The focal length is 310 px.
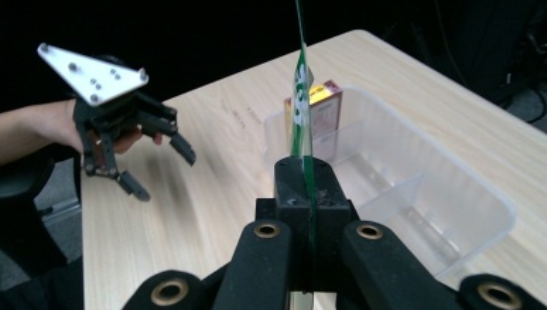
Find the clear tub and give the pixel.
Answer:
(424, 193)

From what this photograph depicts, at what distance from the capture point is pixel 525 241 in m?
0.320

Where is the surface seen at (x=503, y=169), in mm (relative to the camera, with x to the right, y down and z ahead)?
(286, 18, 382)

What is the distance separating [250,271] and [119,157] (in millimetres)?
499

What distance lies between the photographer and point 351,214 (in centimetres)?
7.9

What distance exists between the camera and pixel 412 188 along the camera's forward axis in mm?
328

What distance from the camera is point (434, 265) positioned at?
0.311 metres

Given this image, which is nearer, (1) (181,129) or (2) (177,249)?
(2) (177,249)

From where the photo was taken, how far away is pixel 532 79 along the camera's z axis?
1359mm

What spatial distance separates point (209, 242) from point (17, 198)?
273 millimetres

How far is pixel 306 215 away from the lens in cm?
7.8

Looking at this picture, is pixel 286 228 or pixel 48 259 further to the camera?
pixel 48 259

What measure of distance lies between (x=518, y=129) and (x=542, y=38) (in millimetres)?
1221

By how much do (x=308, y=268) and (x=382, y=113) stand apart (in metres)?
0.310

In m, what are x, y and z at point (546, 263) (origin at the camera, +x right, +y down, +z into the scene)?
(0.268, 0.107, 0.303)

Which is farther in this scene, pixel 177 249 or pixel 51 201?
pixel 51 201

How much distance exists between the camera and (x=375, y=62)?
57.1 centimetres

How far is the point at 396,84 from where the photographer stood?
52.2cm
